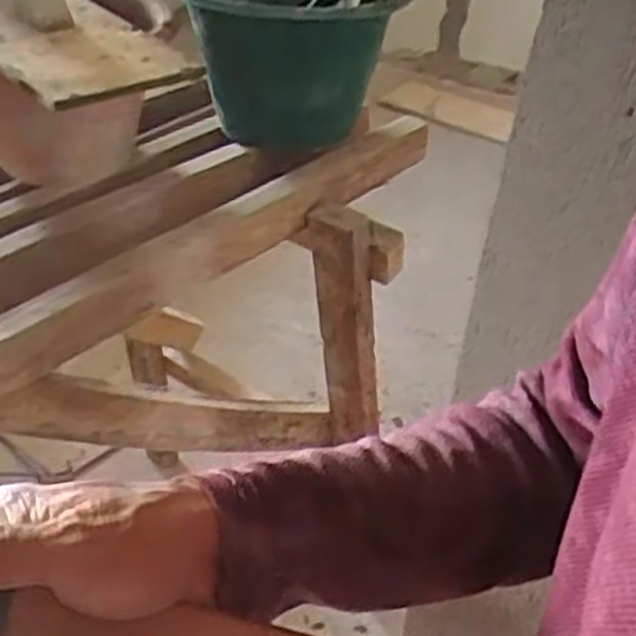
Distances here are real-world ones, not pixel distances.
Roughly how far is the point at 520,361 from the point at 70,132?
0.48 metres

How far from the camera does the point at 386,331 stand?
2098mm

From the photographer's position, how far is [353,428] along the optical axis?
1189 millimetres

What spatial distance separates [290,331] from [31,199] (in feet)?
3.90

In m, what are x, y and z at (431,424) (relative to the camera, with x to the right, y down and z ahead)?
(0.054, 0.051, 0.426)

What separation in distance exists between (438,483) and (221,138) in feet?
2.50

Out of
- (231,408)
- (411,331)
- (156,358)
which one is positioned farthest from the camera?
(411,331)

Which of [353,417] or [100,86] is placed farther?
[353,417]

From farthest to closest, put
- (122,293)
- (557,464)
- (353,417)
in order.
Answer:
(353,417), (122,293), (557,464)

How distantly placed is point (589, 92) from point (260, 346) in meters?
1.48

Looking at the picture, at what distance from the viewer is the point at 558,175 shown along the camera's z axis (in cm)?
57.9

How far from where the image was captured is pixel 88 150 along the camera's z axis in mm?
902

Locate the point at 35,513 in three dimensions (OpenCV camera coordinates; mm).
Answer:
(-103, 71, 319)

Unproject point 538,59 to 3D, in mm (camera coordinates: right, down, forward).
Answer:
(134, -157, 548)

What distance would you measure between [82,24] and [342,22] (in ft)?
0.88

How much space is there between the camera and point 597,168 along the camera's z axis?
56.2cm

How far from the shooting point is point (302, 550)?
0.36 m

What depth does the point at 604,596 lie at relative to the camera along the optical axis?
10.75 inches

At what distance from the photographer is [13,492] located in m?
0.33

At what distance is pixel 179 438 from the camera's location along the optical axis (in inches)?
39.48

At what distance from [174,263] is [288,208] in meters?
0.17

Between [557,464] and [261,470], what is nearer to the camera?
[261,470]

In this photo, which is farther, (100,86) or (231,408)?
(231,408)
